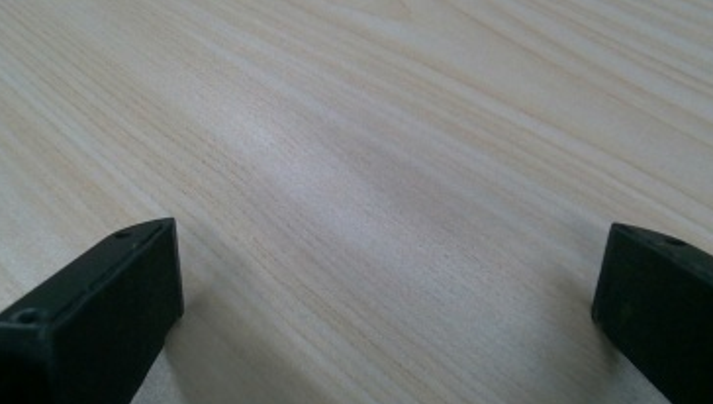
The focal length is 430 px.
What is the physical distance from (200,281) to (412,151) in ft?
0.210

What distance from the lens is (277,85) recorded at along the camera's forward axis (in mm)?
127

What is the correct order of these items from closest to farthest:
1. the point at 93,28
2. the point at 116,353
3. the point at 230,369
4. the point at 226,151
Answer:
1. the point at 116,353
2. the point at 230,369
3. the point at 226,151
4. the point at 93,28

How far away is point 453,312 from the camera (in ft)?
0.322

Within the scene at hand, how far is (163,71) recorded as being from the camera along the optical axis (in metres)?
0.128

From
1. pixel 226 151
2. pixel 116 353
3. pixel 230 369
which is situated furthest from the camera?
pixel 226 151

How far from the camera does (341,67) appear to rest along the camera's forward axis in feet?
0.428

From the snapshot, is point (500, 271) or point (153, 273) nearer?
point (153, 273)

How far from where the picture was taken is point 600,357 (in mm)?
94

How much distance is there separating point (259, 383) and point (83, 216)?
0.204 feet

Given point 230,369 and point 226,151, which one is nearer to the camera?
point 230,369

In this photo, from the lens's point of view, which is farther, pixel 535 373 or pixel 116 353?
pixel 535 373

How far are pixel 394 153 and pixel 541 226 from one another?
0.137 feet

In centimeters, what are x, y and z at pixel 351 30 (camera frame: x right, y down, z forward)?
(-0.2, -5.6, 13.8)

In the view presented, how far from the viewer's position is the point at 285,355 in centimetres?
9.3

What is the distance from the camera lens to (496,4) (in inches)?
5.71

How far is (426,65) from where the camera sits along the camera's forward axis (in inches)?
5.19

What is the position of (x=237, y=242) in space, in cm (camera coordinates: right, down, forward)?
(-2.9, 1.0, 10.4)

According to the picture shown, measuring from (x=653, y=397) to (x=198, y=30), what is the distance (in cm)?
15.6

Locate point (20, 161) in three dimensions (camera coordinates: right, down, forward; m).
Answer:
(-0.092, -0.011, 0.113)

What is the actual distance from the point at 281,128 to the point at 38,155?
6.7 centimetres

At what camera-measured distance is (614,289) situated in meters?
0.081

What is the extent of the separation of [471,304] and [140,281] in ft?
0.229
